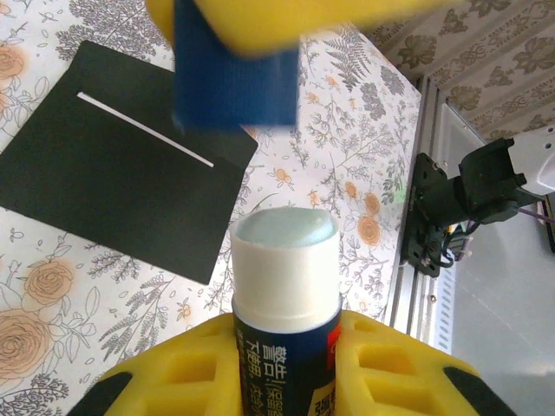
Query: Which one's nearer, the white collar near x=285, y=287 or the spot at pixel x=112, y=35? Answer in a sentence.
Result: The white collar near x=285, y=287 is in front.
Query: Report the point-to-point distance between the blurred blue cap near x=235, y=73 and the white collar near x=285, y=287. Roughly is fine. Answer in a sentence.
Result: The distance is about 4 cm.
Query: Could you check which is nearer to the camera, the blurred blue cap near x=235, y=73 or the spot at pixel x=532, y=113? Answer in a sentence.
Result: The blurred blue cap near x=235, y=73 is closest.
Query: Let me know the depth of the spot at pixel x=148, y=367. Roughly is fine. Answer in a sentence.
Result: It's about 7 cm away.
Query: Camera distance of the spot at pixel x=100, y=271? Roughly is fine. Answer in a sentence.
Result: I'd say 25 cm.
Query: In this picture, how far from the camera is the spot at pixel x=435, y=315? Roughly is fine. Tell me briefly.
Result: About 45 cm.
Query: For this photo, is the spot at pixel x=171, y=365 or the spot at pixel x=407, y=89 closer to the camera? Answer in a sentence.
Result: The spot at pixel x=171, y=365 is closest.
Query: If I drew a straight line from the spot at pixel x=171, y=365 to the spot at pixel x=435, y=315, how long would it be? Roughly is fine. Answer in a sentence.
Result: I get 45 cm.
